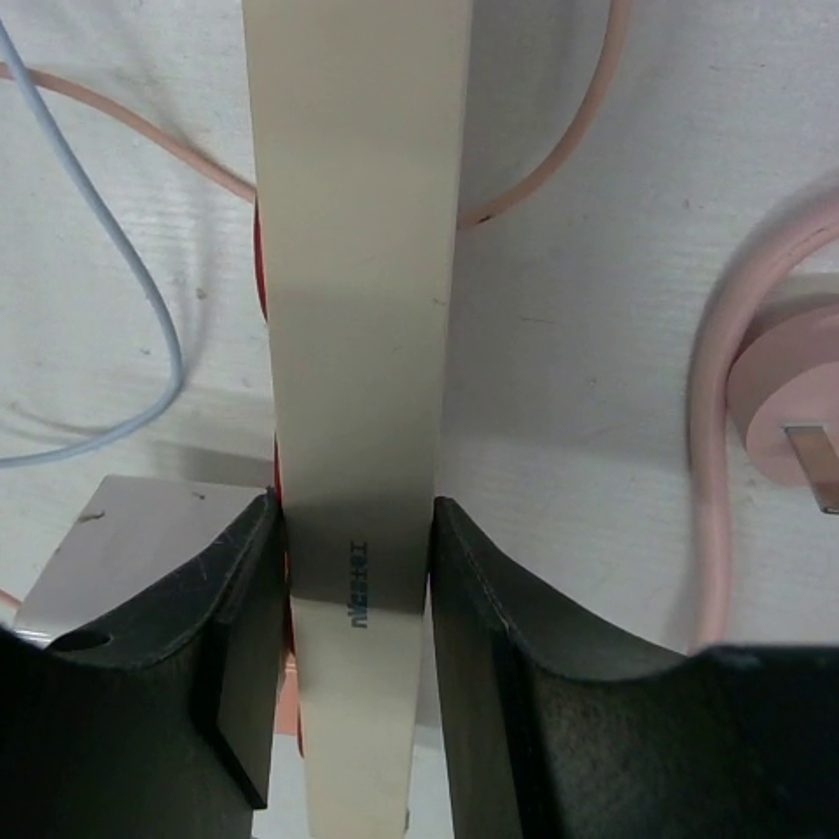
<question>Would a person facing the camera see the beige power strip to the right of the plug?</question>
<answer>yes</answer>
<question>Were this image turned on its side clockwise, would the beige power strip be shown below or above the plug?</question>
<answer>above</answer>
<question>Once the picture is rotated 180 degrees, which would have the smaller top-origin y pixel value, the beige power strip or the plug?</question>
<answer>the plug</answer>
